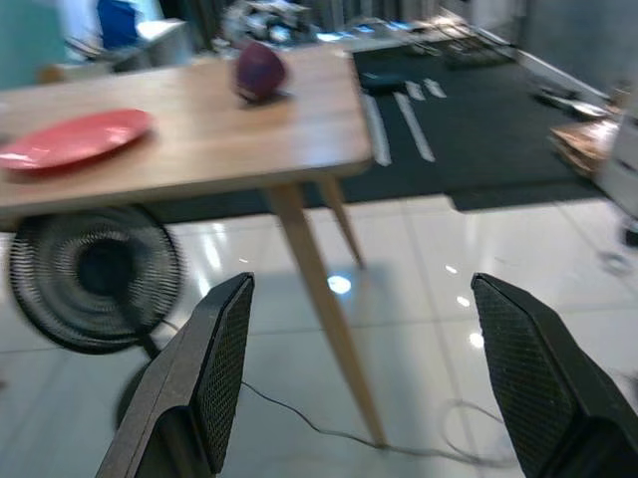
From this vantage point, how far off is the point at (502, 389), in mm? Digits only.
91

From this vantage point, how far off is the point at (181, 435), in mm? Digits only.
67

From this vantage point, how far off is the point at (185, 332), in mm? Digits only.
84

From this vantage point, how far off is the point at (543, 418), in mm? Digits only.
74

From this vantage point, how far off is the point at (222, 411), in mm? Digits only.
78

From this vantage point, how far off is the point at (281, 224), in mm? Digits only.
556

